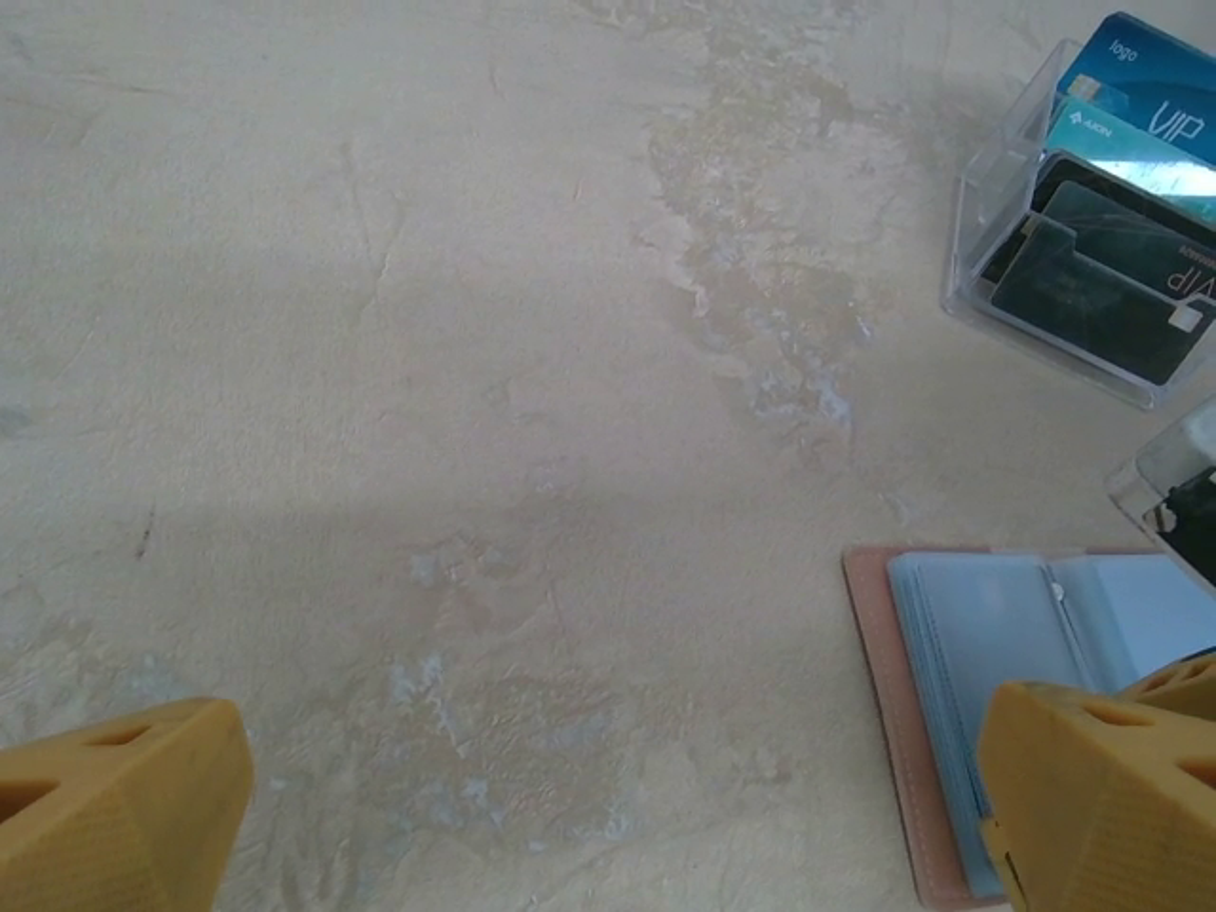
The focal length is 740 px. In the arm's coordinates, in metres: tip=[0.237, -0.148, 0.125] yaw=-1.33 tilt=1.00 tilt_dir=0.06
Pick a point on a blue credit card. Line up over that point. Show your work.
Blue credit card: pixel (1121, 151)
Where the gripper would land: (483, 794)
Gap right in the picture ≈ 0.234 m
Gap up in the picture ≈ 0.243 m
Picture right, in the arm's axes = (cos(yaw), sin(yaw)) = (cos(-1.33), sin(-1.33)) = (0.238, -0.971)
Picture up, in the arm's axes = (-sin(yaw), cos(yaw)) = (0.971, 0.238)
Move = gap right × picture right + gap up × picture up = 0.234 × (0.238, -0.971) + 0.243 × (0.971, 0.238) = (0.292, -0.169) m
New position = tip + move = (0.237, -0.148) + (0.292, -0.169) = (0.529, -0.317) m
Distance to move = √(0.292² + (-0.169)²) = 0.337 m
Lined up already (within 0.02 m)? 0.337 ≥ 0.02, so no
